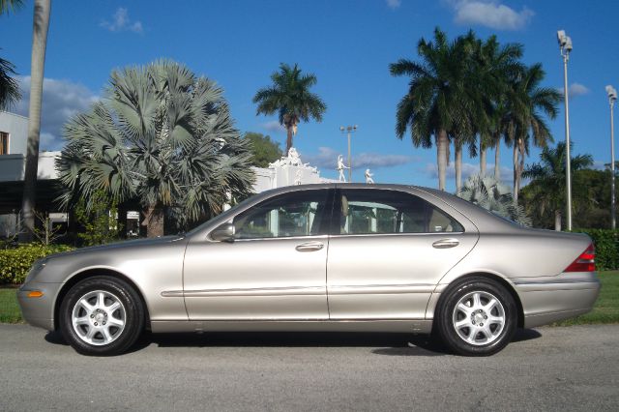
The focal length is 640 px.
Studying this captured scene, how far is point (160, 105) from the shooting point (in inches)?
714

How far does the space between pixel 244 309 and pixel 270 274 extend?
1.30 feet

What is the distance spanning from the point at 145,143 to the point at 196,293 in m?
12.5

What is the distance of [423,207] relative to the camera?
6.11 m

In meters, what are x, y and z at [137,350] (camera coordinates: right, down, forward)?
(-1.65, 1.39, 6.14)

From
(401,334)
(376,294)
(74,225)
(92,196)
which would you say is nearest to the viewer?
(376,294)

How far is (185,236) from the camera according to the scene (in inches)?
236

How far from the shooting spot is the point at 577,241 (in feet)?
19.7

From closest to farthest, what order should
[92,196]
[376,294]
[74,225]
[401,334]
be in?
1. [376,294]
2. [401,334]
3. [92,196]
4. [74,225]

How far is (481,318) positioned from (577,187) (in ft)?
169

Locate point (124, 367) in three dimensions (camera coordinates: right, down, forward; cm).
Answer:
(-159, 138, 548)

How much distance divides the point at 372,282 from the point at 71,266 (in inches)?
109

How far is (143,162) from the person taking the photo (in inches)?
685

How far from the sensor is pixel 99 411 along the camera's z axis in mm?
4246

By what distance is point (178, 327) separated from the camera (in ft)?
19.0

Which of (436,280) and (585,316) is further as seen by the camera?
(585,316)

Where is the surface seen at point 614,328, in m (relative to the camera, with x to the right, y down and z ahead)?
(3.42, 1.37, 7.16)

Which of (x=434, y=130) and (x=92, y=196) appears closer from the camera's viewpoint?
(x=92, y=196)

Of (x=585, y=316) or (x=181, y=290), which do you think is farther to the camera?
(x=585, y=316)

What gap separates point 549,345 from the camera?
6.23m

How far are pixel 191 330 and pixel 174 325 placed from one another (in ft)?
0.51

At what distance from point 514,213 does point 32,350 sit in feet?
67.1

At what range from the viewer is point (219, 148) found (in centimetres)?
1880
